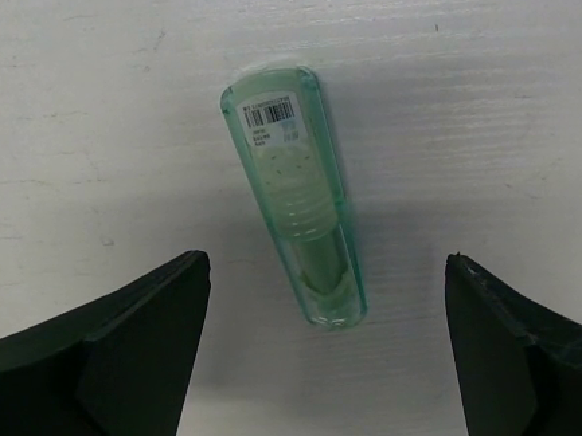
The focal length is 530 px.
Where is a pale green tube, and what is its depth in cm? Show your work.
Location: (293, 193)
Edges: (259, 209), (344, 187)
Apparent size = sqrt((344 - 259)^2 + (209 - 187)^2) = 88 px
Real size: about 2.6 cm
Depth = focal length * real size / apparent size = 530 * 2.6 / 88 = 15.7 cm
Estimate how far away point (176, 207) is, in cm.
16.6
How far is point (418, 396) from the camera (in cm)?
19.3
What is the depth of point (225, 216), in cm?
16.7
